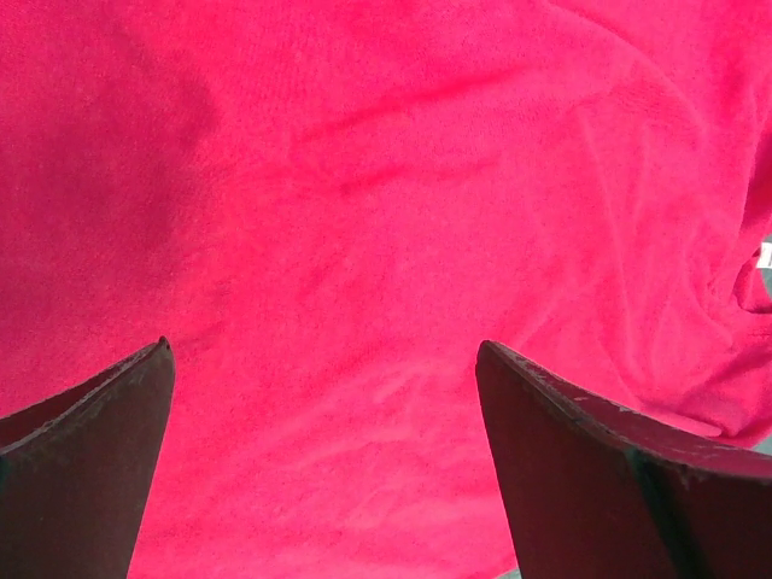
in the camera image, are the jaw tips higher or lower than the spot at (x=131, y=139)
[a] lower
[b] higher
[a]
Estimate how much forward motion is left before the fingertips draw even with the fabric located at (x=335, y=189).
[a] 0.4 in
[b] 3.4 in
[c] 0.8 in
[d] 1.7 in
[b]
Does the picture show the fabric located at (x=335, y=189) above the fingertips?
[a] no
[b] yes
[b]
